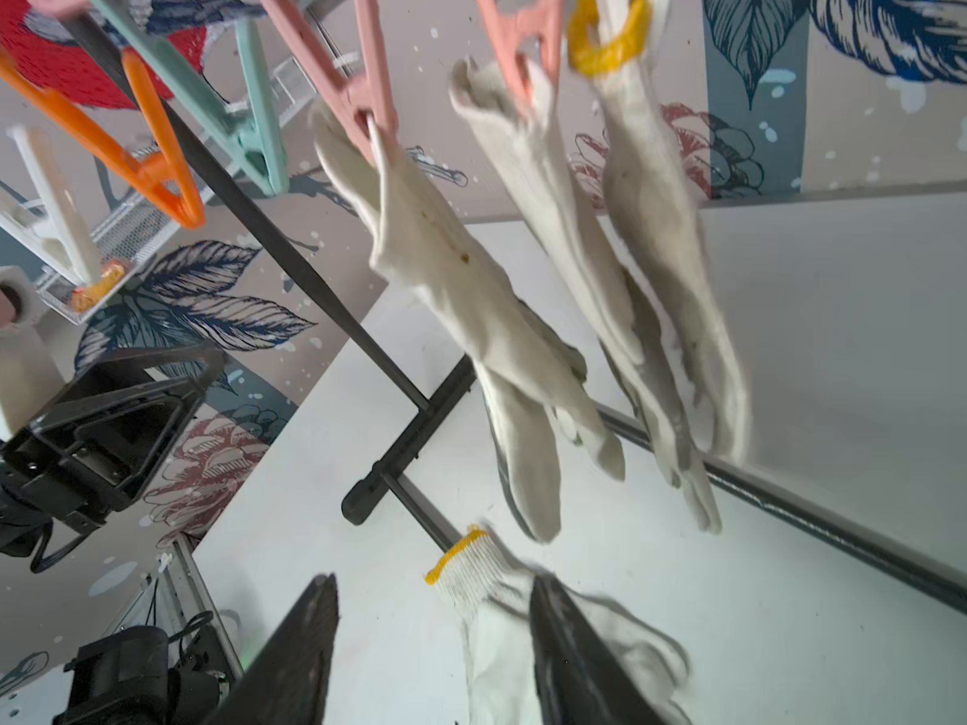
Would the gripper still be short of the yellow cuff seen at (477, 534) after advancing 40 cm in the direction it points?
no
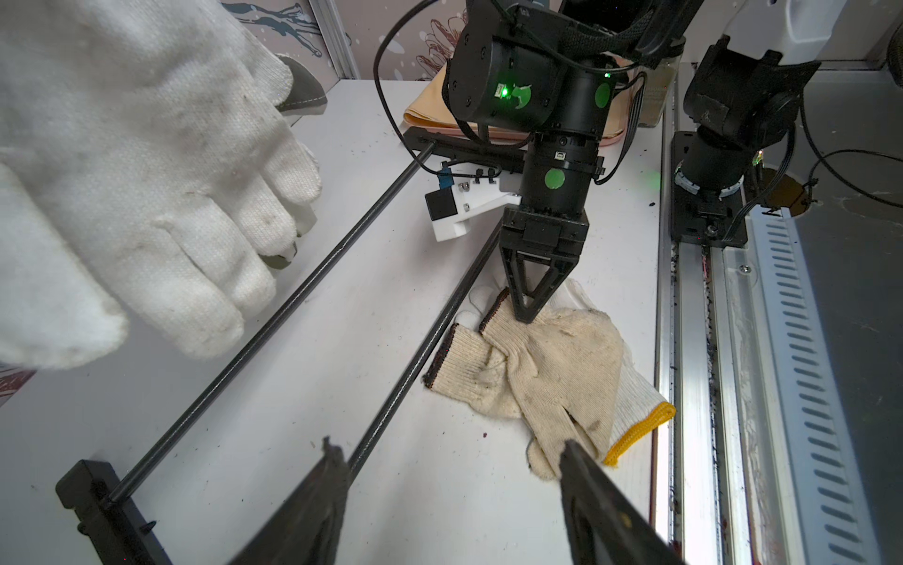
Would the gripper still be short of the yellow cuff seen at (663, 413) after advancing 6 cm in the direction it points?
yes
